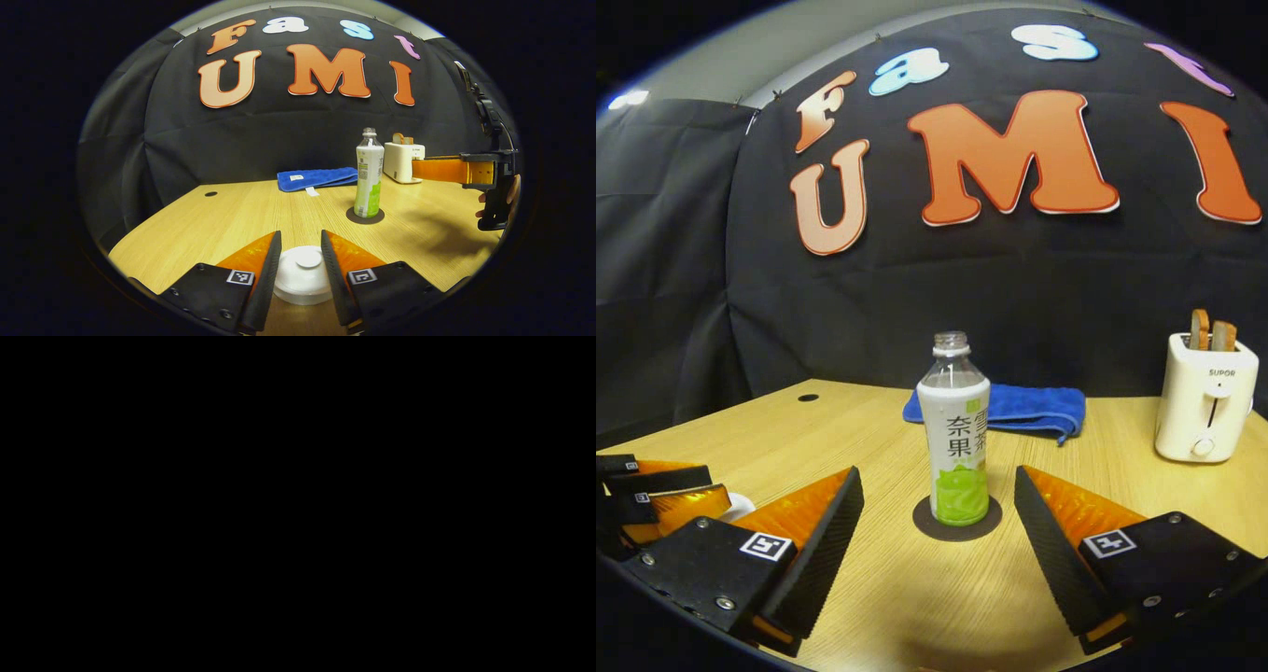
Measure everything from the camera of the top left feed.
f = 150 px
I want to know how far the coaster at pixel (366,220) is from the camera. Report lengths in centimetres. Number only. 30.2
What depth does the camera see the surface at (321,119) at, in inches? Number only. 22.3
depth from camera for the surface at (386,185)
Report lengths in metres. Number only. 0.493
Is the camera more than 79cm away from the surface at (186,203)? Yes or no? no
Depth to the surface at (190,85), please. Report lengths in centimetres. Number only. 43.8
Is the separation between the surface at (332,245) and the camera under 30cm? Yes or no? yes
